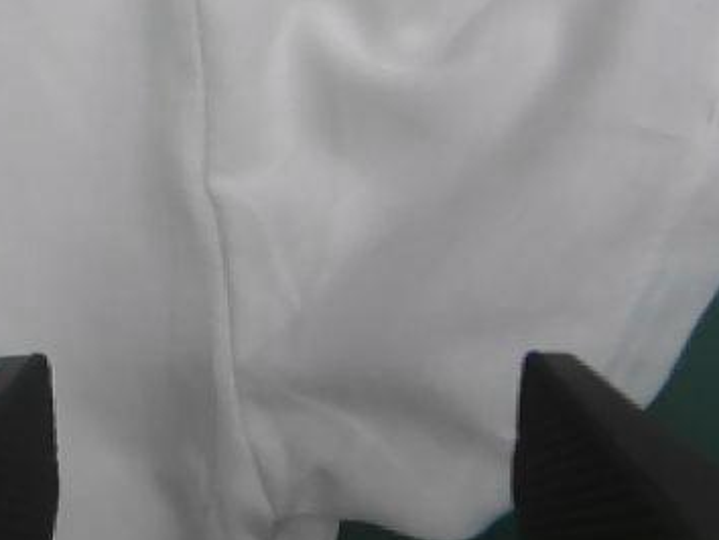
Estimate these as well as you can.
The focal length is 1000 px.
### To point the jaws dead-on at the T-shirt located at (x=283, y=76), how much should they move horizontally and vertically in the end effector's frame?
0.2 centimeters to the right, 2.4 centimeters up.

